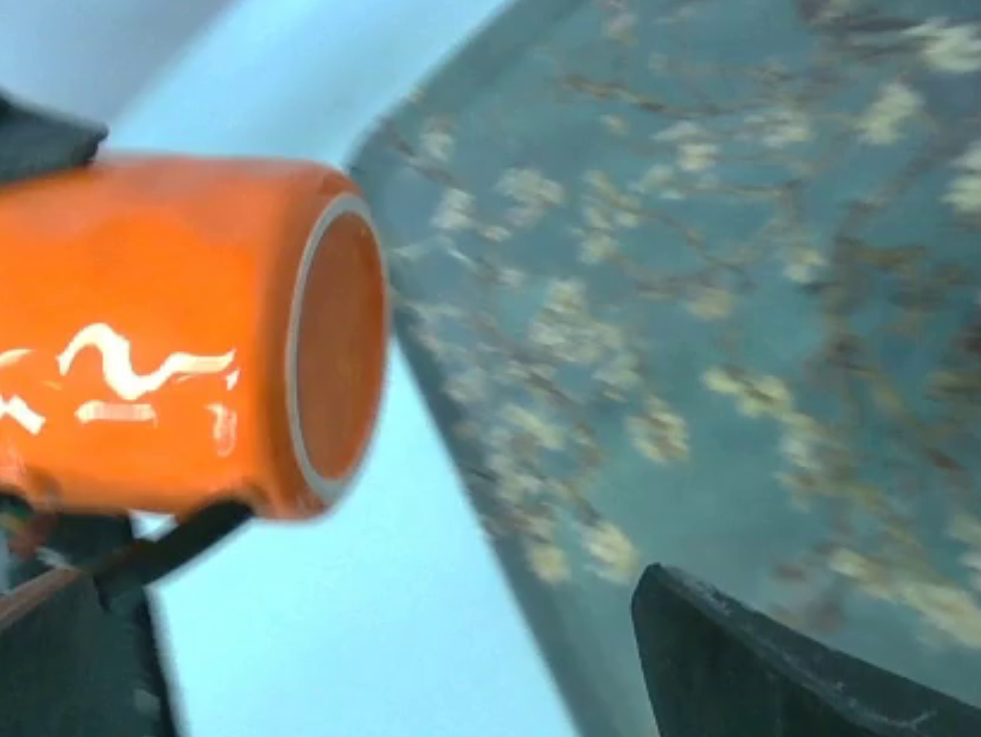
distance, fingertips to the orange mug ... 7.1 cm
